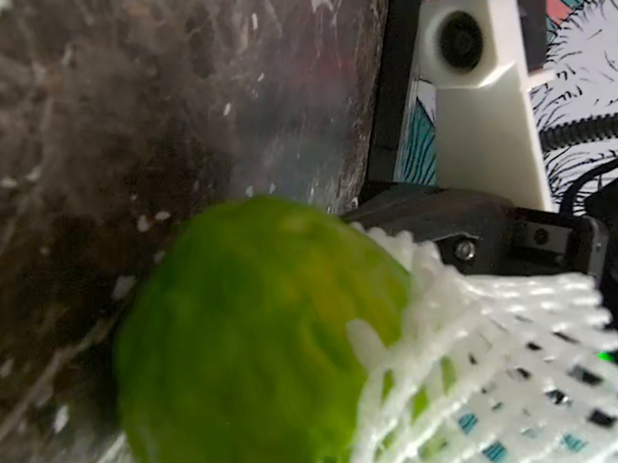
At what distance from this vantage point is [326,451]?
8.9 cm

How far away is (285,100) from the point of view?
22.0cm

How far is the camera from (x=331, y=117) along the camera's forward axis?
31.7 centimetres

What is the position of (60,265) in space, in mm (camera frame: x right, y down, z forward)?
(-43, 5, 100)

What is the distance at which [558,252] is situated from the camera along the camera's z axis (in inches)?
8.00

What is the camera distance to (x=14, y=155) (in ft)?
0.28

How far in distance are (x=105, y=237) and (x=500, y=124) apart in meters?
0.17

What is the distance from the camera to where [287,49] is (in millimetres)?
210

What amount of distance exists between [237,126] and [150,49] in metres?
0.06

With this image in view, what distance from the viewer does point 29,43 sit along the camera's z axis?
83mm

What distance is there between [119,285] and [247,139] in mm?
78

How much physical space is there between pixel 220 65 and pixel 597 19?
664mm

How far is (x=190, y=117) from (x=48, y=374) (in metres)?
0.07

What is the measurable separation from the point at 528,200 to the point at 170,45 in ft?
0.53

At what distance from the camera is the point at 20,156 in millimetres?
86

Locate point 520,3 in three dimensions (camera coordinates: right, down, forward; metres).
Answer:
(0.080, -0.081, 0.211)

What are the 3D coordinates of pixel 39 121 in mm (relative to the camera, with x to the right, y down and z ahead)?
(-42, -16, 88)

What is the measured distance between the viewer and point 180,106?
13.4cm
